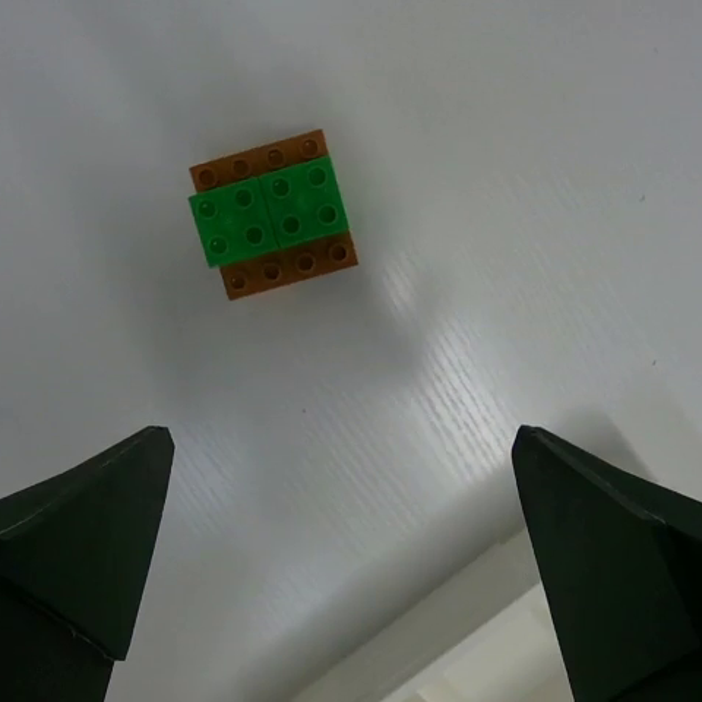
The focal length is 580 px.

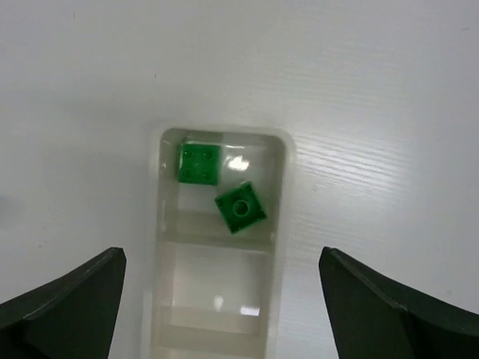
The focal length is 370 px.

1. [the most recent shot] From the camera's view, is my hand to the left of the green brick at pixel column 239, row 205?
yes
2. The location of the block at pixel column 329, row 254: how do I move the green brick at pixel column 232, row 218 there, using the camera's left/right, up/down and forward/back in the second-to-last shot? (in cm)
right: 4.1 cm, then down: 1.3 cm, then forward: 1.6 cm
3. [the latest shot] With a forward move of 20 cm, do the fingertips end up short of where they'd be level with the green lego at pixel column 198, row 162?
no
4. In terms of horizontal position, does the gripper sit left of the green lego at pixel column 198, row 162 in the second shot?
no
